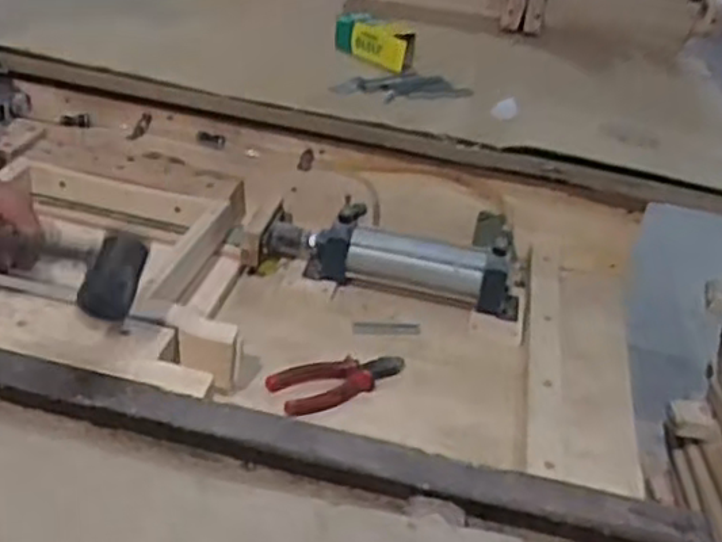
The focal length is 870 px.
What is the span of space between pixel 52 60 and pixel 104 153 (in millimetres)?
154

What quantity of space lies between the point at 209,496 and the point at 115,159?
0.678 metres

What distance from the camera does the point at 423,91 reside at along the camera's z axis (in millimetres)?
1254

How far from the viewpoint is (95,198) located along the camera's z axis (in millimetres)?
1099

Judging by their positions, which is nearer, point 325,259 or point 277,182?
point 325,259

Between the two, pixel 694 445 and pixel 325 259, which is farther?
pixel 694 445

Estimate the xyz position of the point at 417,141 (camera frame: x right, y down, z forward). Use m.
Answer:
(0.074, -0.169, 1.147)

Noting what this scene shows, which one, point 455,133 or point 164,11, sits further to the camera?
point 164,11

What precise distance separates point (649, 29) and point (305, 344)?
1.102m

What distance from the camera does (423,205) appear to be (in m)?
1.139

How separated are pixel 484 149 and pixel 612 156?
0.510 ft

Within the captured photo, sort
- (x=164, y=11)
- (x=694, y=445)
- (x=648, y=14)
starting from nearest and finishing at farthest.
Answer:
1. (x=694, y=445)
2. (x=164, y=11)
3. (x=648, y=14)

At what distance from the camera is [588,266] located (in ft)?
3.812

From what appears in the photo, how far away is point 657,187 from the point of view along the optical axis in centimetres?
107.5

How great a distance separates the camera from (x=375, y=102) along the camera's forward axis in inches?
47.56

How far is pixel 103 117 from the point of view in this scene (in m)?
1.189

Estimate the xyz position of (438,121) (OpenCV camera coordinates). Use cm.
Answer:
(10.2, -20.0, 117.1)

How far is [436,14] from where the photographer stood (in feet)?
5.518

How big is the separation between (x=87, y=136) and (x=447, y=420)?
643 millimetres

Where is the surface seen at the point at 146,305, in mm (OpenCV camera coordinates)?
(-209, 34, 833)

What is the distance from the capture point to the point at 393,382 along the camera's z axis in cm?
91.9

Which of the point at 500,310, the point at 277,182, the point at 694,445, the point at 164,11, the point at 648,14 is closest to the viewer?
the point at 500,310

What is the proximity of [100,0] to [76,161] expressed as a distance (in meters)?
0.574
